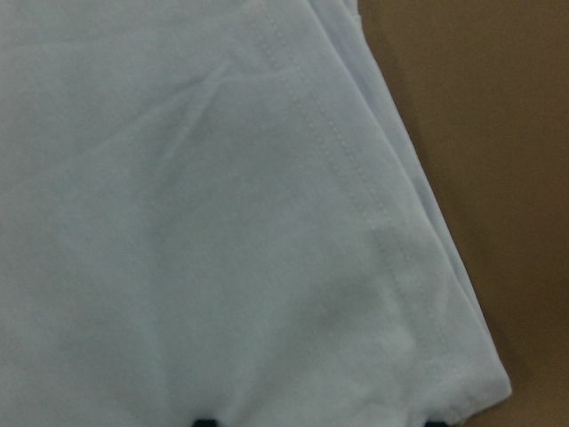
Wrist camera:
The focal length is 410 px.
nearest pick (point (423, 89), point (197, 61)) - Point (423, 89)
camera depth of point (32, 409) - 154 millimetres
camera range to point (470, 200) - 143 millimetres
point (367, 13) depth estimate - 144 millimetres
depth reading for point (130, 294) - 165 millimetres
